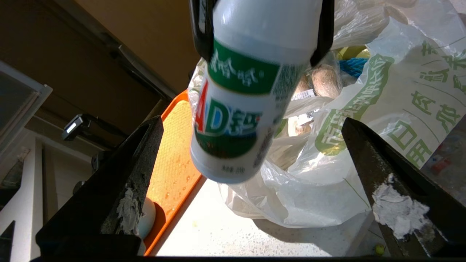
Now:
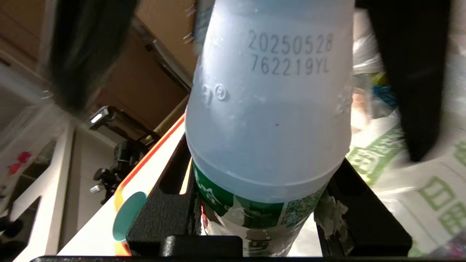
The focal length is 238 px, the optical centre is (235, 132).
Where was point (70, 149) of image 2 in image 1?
[41, 167]
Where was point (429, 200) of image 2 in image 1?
[397, 141]
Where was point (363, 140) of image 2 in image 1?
[337, 104]
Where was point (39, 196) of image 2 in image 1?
[13, 221]
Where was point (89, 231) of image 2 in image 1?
hidden
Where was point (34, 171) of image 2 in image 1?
[2, 197]
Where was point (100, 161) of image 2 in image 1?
[77, 177]
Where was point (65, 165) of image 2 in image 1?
[38, 183]
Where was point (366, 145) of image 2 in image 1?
[341, 107]
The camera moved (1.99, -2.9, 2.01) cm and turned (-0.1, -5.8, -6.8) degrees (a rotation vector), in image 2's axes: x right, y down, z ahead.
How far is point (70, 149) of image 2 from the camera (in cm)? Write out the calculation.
Match in image 1: (41, 167)
Lens distortion: small
With the camera's turn undone = (41, 167) rotated by (0.1, 5.8, 6.8) degrees = (76, 144)
Shift in x = 76 − 70 = 6 px, too small to triangulate
Depth ≈ 158.3 cm
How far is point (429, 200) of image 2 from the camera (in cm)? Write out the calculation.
Match in image 1: (397, 141)
Lens distortion: small
With the camera's turn undone = (397, 141) rotated by (0.1, 5.8, 6.8) degrees = (432, 163)
Shift in y = 163 − 200 = -37 px
Pixels from centre = 163 − 132 = 31 px
Depth = (focal length × move down − pixels from centre × move ahead) ÷ shift = (238 × (-2.9) − 31 × 2.01) ÷ (-37) = (-690.2 − 62.31) ÷ (-37) = -752.51 ÷ (-37) = 20.3 cm
